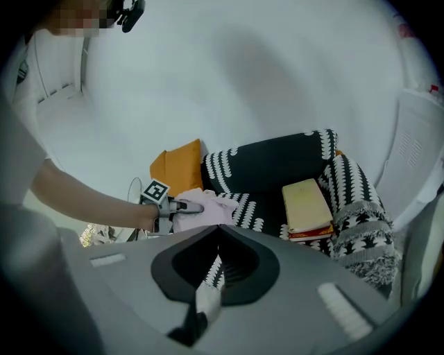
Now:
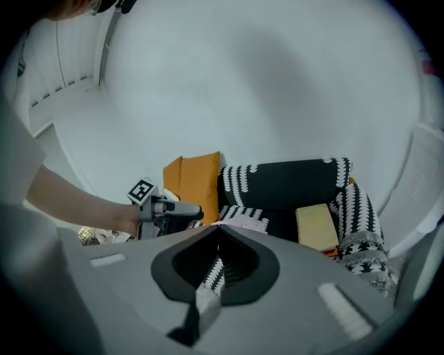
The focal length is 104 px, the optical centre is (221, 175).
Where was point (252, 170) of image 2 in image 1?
[232, 153]
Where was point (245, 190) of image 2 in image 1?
[229, 174]
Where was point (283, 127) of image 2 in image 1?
[257, 103]
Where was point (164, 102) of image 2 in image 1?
[142, 97]
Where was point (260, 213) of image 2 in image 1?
[247, 197]
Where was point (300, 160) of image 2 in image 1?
[280, 136]
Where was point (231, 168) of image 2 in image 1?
[213, 154]
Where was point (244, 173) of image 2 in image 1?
[225, 157]
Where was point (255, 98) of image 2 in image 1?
[225, 78]
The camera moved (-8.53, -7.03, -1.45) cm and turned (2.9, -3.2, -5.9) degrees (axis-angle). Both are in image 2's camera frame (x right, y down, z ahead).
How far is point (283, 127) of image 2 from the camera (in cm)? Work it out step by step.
In image 1: (257, 103)
Lens distortion: too large to triangulate
Depth by eye ≈ 50.2 cm
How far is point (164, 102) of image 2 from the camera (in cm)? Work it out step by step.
In image 1: (142, 97)
Lens distortion: too large to triangulate
Depth by eye ≈ 75.8 cm
